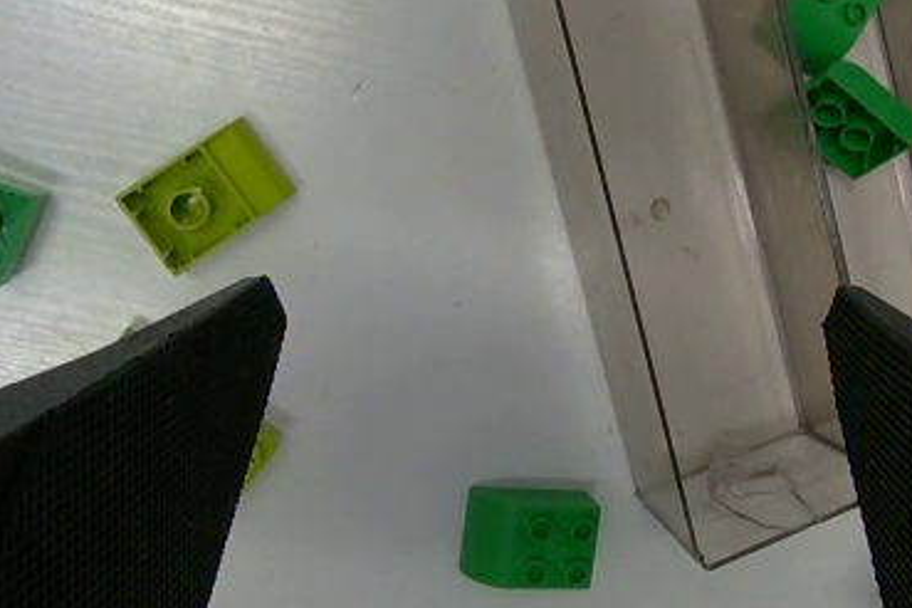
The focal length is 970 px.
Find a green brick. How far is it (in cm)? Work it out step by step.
Pixel: (527, 535)
Endpoints: (465, 533), (598, 543)
Apparent size = √((598 - 465)² + (543 - 533)²) = 133 px
Actual size ≈ 5.0 cm
Distance from the camera = focal length · actual size / apparent size = 970 · 5.0 / 133 = 36.5 cm
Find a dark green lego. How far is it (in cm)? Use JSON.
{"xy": [868, 127], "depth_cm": 37.8}
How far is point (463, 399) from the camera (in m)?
0.36
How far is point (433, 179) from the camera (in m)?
0.36
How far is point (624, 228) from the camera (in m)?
0.38
